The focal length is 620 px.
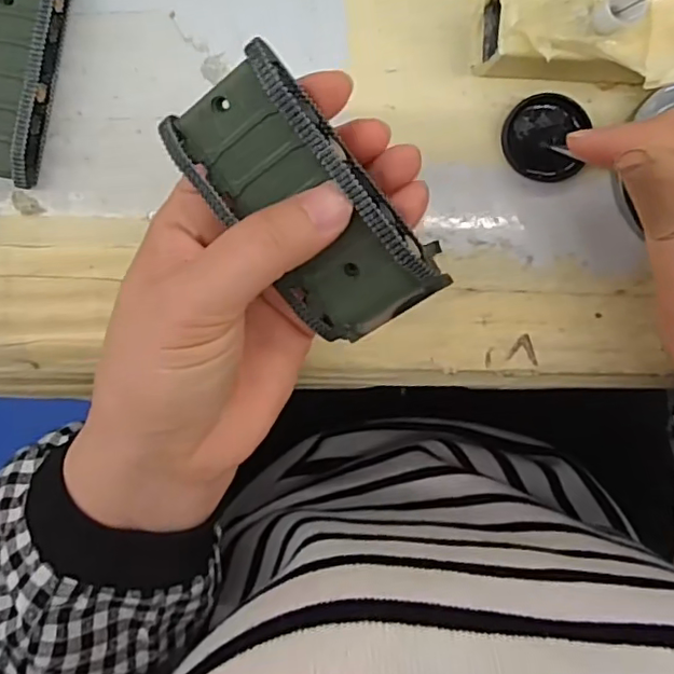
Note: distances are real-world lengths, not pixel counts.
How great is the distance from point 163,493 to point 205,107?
12.6cm

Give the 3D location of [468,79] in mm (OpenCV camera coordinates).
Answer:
(56, -110, 247)

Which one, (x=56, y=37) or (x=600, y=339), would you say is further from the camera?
(x=600, y=339)

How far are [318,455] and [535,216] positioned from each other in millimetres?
206

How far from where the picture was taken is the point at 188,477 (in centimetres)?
21.0

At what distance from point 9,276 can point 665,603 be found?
0.262m

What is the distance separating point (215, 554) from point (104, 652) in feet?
0.156

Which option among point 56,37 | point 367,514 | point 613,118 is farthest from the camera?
point 367,514

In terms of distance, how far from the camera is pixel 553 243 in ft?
0.857

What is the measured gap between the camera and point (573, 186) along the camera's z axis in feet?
0.835

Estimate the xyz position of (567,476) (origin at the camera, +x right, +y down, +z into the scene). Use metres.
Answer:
(0.146, 0.082, 0.430)

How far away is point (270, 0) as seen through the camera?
0.238 metres

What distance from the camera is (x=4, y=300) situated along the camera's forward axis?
0.247m

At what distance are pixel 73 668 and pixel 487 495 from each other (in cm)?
18.4

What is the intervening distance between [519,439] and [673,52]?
0.269 metres

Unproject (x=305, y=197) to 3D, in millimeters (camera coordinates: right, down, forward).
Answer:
(-9, -42, 178)

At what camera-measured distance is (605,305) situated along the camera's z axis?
0.266 m

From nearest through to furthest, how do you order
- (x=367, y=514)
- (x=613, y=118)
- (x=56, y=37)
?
(x=56, y=37), (x=613, y=118), (x=367, y=514)

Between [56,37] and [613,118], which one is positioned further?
[613,118]

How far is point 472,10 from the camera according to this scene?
0.788 ft

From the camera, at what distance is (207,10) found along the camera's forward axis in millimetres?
237

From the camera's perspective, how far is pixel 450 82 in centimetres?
24.7
